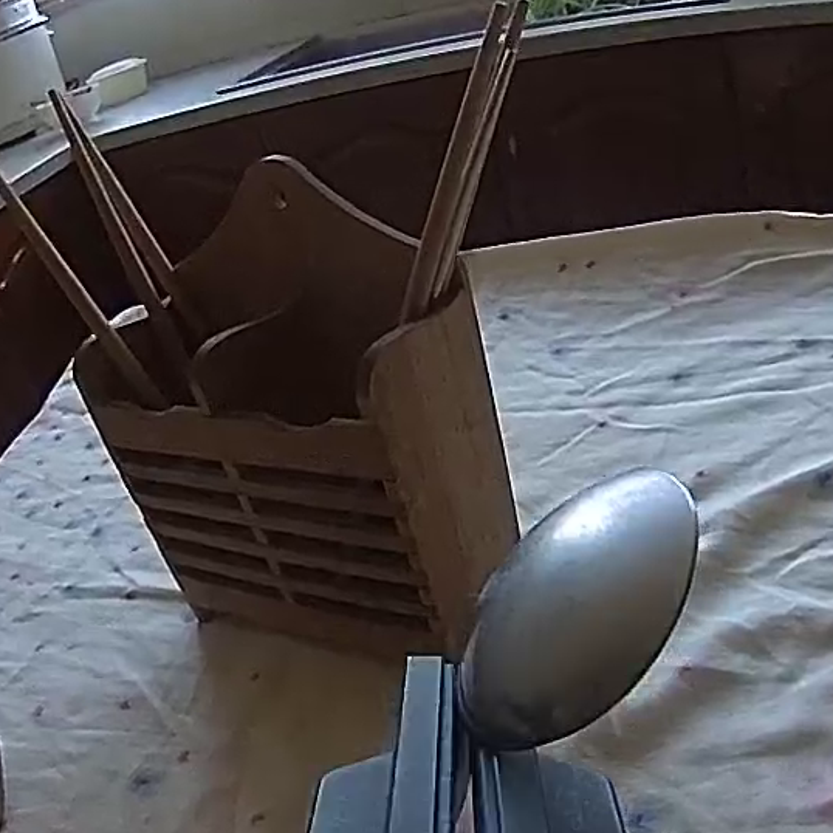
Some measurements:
true distance the spoon at pixel (587, 601) to the brown wooden utensil holder at pixel (364, 531): 232mm
the spoon aperture needed: 20mm
more distant: the spoon or the brown wooden utensil holder: the brown wooden utensil holder
max dimension of the spoon: 37mm
